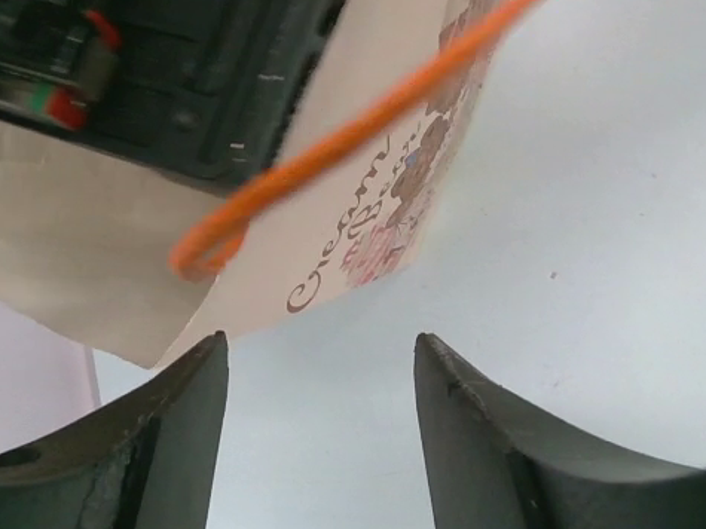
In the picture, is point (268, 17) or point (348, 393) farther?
point (348, 393)

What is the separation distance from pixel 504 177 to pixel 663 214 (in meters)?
0.094

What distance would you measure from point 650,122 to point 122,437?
0.347 meters

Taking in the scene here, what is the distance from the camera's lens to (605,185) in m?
0.354

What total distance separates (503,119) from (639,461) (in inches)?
13.13

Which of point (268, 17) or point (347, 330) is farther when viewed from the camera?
point (347, 330)

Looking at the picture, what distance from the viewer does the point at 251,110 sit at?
0.348ft

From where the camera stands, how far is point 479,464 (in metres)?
0.089

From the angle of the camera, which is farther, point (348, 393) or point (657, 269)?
point (348, 393)

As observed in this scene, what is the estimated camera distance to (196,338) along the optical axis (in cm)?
17.2

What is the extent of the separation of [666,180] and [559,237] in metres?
0.066

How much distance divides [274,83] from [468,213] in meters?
0.301

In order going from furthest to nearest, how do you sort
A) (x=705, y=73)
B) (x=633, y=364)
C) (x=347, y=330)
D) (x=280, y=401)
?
(x=280, y=401), (x=347, y=330), (x=633, y=364), (x=705, y=73)

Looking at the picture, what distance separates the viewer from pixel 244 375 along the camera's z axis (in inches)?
19.34

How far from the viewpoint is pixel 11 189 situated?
9.67 inches

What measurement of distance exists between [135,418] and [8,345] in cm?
53.7

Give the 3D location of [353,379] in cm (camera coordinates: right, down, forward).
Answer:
(0.0, 8.8, 44.2)

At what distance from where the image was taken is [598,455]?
74mm

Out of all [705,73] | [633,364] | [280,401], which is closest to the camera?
[705,73]

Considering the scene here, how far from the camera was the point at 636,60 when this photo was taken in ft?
1.123

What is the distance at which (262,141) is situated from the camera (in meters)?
0.108

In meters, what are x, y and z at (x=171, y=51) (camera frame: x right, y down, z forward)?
(-0.033, -0.039, 0.105)

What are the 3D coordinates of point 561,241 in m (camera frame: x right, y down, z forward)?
(0.129, -0.014, 0.368)
